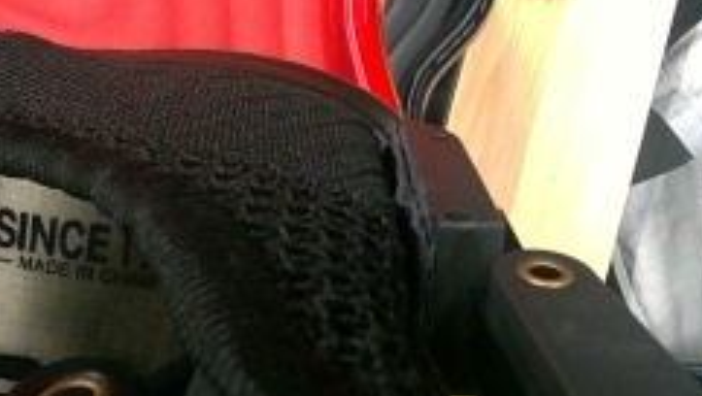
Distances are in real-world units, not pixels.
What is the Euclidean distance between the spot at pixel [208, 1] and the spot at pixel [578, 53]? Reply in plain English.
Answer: roughly 37.3 centimetres
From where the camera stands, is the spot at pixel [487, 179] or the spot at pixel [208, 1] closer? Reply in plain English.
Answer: Looks like the spot at pixel [208, 1].
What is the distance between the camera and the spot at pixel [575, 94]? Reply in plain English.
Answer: Roughly 51.2 centimetres from the viewpoint.
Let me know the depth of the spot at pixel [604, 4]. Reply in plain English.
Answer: Around 51.1 centimetres.
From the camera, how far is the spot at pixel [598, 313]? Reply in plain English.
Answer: Estimated at 7.3 centimetres.
